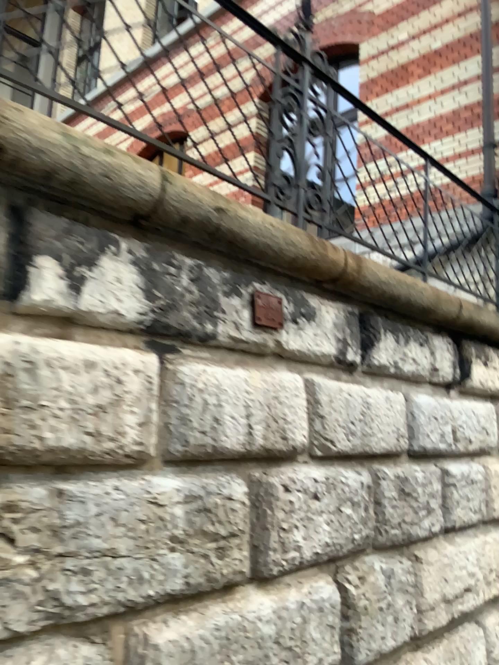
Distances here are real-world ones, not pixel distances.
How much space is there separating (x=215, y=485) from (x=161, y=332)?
595 millimetres

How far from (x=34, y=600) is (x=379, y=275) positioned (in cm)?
223

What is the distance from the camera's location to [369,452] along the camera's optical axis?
9.30ft

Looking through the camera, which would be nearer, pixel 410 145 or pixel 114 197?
pixel 114 197

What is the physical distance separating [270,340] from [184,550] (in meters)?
0.94

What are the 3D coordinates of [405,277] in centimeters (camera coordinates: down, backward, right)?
(-27, -315, 90)

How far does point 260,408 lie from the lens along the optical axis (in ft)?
7.36

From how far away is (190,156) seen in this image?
232cm

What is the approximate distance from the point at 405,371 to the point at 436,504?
30.9 inches

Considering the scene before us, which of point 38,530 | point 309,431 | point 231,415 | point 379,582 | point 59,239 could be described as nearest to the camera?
point 38,530

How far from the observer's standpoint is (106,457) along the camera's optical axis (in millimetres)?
1757

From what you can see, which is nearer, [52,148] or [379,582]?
[52,148]

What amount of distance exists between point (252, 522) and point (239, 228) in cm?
117

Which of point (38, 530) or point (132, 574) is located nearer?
point (38, 530)

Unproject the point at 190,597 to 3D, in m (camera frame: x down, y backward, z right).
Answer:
(0.95, -1.91, -0.20)

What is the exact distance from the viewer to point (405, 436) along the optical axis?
3145 mm

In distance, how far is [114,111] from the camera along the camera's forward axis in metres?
2.07

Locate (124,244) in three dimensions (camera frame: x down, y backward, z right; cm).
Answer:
(-28, -192, -43)

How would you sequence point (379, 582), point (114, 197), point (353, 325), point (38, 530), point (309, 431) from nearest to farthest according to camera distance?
1. point (38, 530)
2. point (114, 197)
3. point (309, 431)
4. point (379, 582)
5. point (353, 325)

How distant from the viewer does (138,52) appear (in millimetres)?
2145

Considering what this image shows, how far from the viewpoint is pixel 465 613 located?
3338 mm

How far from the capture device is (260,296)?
7.91 feet

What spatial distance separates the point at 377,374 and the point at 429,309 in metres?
0.54
